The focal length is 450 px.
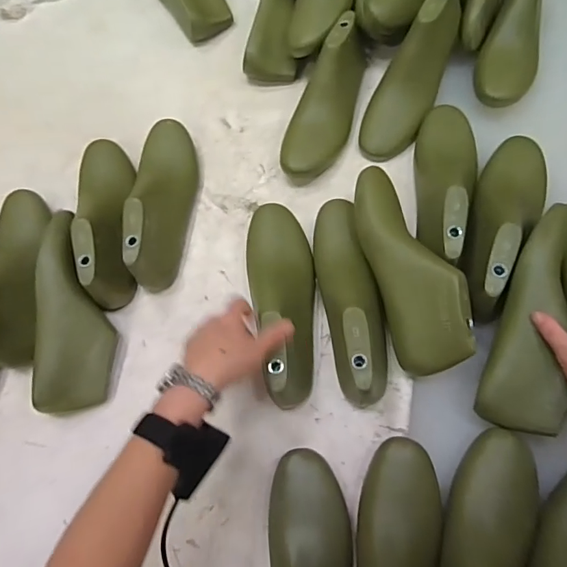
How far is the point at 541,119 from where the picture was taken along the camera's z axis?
0.669 m

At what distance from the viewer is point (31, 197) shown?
677 millimetres

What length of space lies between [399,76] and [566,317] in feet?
1.243

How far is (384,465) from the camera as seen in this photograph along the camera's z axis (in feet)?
1.585

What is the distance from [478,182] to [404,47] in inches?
8.31

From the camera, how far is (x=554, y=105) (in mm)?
668

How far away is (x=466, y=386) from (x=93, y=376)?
455 millimetres

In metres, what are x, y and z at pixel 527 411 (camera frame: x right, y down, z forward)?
(0.248, 0.130, 0.458)

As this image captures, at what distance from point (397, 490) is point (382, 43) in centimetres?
65.2

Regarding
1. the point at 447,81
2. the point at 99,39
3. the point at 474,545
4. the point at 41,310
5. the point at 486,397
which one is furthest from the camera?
the point at 99,39

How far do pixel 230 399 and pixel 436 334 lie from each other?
251 mm

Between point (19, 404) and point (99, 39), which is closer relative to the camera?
point (19, 404)

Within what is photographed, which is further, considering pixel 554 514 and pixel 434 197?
pixel 434 197

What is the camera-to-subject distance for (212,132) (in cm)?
70.9

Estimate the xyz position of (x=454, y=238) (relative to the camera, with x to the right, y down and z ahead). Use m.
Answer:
(0.193, -0.052, 0.507)

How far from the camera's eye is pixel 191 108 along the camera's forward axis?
2.402 feet

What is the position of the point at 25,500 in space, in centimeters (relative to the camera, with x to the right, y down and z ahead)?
(-32.7, 27.4, 58.1)

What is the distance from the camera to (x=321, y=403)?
544 mm

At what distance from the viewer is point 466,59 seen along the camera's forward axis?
0.677m

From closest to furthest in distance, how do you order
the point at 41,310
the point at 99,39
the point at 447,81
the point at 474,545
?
the point at 474,545
the point at 41,310
the point at 447,81
the point at 99,39

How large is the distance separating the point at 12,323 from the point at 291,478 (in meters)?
0.402

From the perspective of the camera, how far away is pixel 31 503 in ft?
1.908
